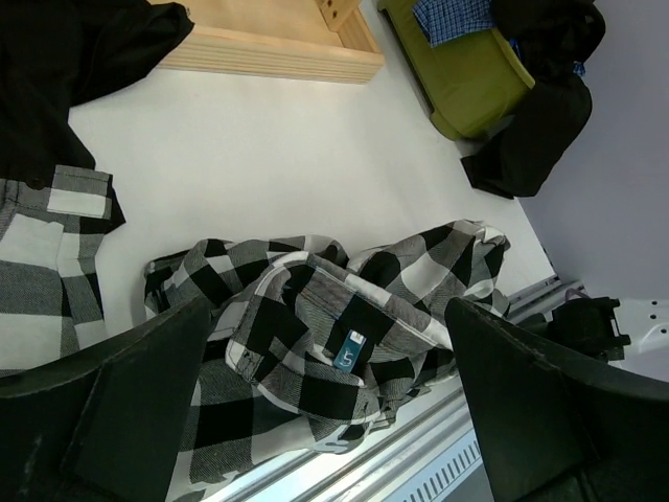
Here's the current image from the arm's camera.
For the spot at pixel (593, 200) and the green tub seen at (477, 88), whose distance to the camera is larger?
The spot at pixel (593, 200), by depth.
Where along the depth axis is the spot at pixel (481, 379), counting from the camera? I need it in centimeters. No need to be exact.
Around 12cm.
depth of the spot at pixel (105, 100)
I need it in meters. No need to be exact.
It's 0.40m away.
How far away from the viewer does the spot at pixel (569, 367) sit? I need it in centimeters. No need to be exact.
Somewhere near 8cm.
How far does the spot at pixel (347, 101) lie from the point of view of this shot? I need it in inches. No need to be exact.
24in from the camera.
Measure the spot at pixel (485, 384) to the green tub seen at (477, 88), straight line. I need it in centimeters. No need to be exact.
Roughly 65cm in a straight line.
